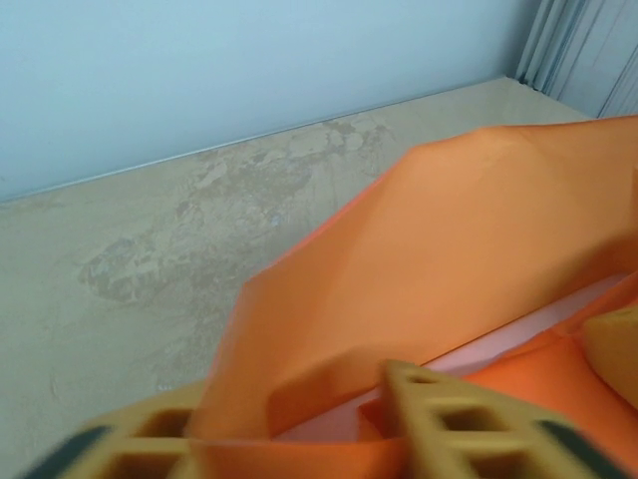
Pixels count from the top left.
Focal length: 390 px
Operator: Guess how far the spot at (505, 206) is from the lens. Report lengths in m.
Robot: I'd estimate 0.106 metres.
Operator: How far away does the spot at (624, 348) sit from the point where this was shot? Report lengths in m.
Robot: I'd estimate 0.098 metres.
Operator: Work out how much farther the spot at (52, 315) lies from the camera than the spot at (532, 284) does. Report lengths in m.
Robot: Roughly 0.178 metres.
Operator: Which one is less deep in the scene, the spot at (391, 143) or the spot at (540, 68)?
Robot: The spot at (391, 143) is nearer the lens.
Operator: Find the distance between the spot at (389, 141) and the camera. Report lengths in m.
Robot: 0.490 metres, roughly.
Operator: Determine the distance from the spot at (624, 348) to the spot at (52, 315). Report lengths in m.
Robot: 0.353 metres
